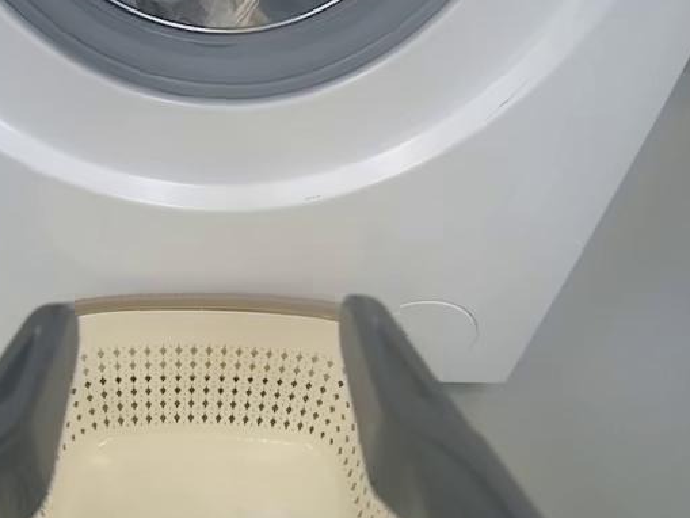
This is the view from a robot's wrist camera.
The estimated depth of the basket at (201, 381) from the camera is 523 mm.
The camera sees the spot at pixel (641, 275) at a depth of 818 mm.
The spot at pixel (678, 194) has a depth from the camera of 967 mm.
